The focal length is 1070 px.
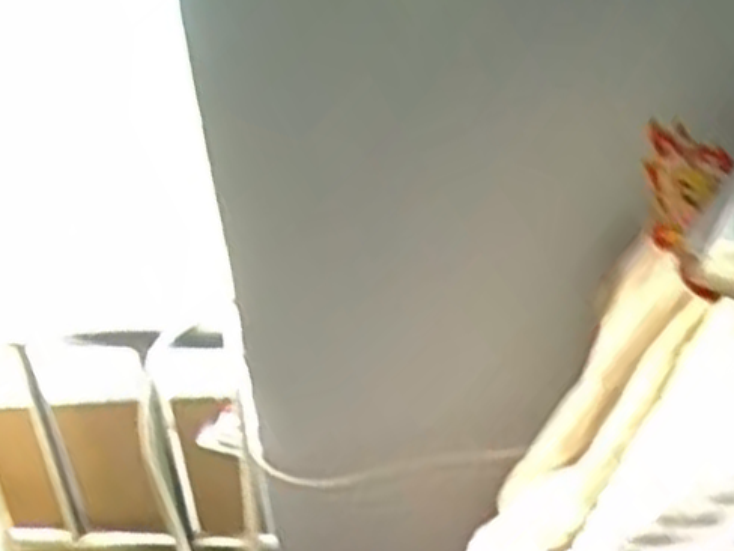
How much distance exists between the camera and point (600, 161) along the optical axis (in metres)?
1.00

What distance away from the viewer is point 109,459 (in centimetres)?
128.4

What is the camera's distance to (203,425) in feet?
3.67

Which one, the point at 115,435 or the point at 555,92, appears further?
the point at 115,435

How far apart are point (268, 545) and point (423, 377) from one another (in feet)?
0.78

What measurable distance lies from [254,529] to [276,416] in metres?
0.14

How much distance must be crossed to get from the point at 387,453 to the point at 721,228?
56.4 centimetres

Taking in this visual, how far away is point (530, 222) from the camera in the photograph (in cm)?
103.6

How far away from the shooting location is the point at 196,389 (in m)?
1.09

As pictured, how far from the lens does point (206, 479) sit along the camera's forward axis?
115.3 cm

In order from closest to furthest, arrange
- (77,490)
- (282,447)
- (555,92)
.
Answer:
(555,92)
(282,447)
(77,490)

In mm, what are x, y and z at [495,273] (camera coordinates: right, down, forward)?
(128, -2, 1058)

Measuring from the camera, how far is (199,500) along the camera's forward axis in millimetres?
1164

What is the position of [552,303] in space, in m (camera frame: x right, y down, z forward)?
(0.190, 0.028, 1.086)

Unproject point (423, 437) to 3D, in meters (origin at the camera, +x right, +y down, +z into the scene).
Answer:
(0.059, 0.168, 1.115)

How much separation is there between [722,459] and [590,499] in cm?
9.3

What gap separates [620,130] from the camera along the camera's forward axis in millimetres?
973

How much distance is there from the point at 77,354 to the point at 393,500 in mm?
365

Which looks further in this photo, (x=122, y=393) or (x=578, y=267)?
(x=122, y=393)

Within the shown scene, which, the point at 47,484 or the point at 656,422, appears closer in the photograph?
the point at 656,422

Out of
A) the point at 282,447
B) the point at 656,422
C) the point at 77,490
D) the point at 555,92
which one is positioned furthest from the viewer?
the point at 77,490

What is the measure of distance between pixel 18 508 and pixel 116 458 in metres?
0.13

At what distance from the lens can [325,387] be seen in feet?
3.45
